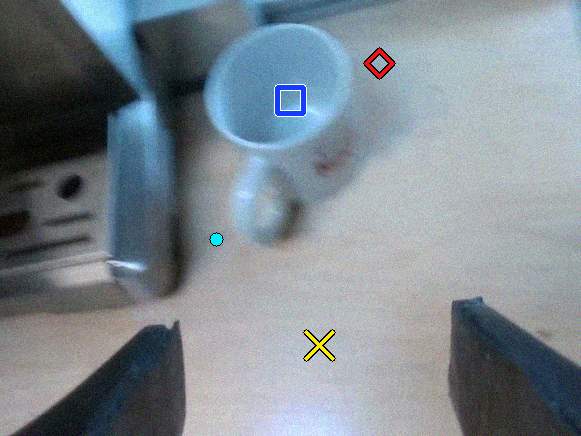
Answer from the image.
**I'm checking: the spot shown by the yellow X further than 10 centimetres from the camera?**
yes

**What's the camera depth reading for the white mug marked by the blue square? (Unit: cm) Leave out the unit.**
38.3

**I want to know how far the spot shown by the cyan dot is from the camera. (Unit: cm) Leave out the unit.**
39.8

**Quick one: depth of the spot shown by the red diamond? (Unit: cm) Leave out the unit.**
41.6

